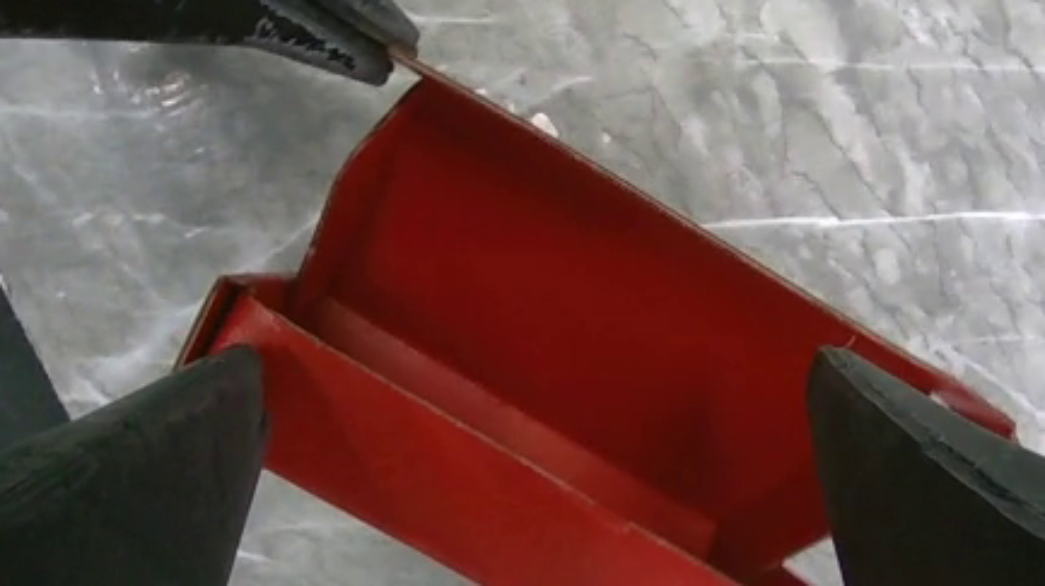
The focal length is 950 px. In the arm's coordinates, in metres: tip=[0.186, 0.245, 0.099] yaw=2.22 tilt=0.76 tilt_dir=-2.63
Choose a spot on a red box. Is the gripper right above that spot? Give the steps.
Red box: pixel (534, 377)
Where the gripper would land: (512, 295)
Error right in the picture ≈ 0.005 m
Error up in the picture ≈ -0.020 m
Picture right, in the arm's axes = (cos(yaw), sin(yaw)) = (cos(2.22), sin(2.22)) = (-0.605, 0.797)
Picture up, in the arm's axes = (-sin(yaw), cos(yaw)) = (-0.797, -0.605)
Move = error right × picture right + error up × picture up = 0.005 × (-0.605, 0.797) + (-0.020) × (-0.797, -0.605) = (0.013, 0.016) m
Target = tip + move = (0.186, 0.245) + (0.013, 0.016) = (0.199, 0.261) m
Length of the move = √(0.013² + 0.016²) = 0.021 m
Lined up (within 0.02 m)? 0.021 ≥ 0.02, so no
